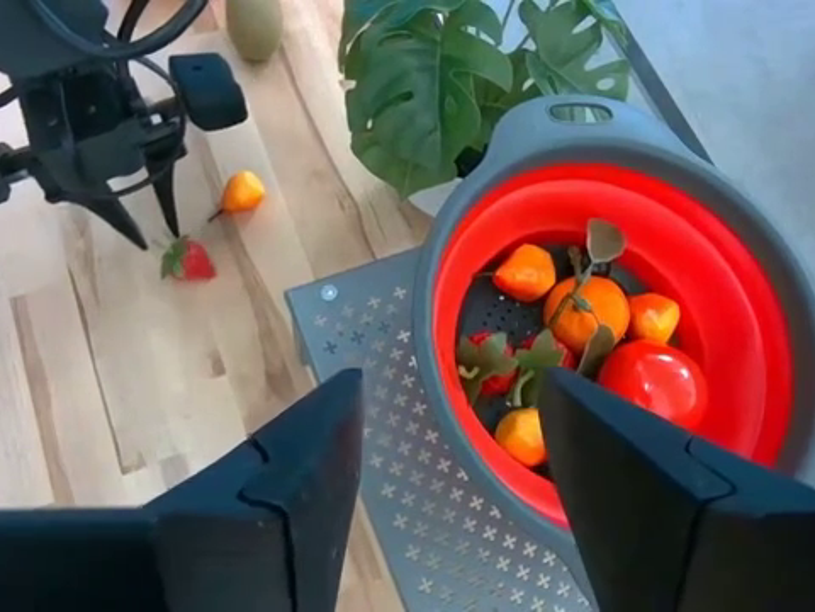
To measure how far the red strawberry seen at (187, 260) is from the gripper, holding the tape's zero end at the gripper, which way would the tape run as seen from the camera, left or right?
left
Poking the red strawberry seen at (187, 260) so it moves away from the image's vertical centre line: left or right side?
right
